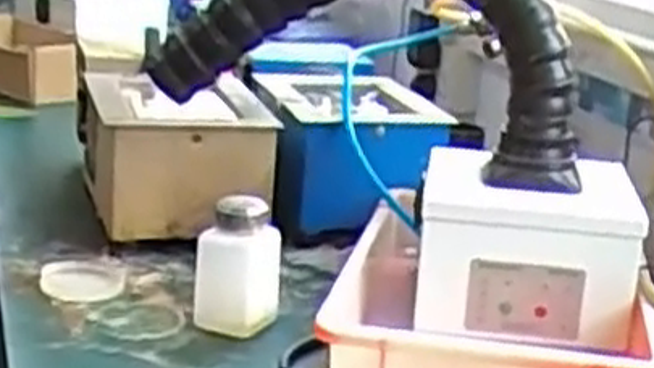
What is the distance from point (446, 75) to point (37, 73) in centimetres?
53.4

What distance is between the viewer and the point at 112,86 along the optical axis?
1.160 meters

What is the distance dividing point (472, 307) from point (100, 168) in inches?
15.75

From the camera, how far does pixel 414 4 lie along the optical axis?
4.822 feet

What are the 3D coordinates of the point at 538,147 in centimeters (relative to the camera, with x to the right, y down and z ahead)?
(17.0, -2.9, 90.9)

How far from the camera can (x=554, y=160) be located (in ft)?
2.992

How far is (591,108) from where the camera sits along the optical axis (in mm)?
1204

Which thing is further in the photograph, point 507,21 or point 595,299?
point 507,21

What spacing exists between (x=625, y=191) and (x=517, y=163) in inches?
3.51

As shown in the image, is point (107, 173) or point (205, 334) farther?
point (107, 173)

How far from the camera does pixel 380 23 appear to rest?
67.99 inches

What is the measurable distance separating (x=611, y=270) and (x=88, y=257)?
1.547 feet

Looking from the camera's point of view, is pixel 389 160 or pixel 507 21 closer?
pixel 507 21

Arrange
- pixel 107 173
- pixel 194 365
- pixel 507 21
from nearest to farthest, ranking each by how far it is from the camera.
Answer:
pixel 194 365 < pixel 507 21 < pixel 107 173

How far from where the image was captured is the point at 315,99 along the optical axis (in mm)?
1213

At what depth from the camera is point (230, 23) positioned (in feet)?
2.970

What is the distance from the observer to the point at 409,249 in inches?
44.30

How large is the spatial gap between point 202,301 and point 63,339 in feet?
0.361

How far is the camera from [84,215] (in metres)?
1.168

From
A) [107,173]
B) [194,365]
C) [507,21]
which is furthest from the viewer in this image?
[107,173]

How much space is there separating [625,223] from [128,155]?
18.69 inches

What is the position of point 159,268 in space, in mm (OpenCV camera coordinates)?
(-150, 76, 1038)

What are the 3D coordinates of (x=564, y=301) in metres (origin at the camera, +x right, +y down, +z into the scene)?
(0.184, 0.091, 0.873)
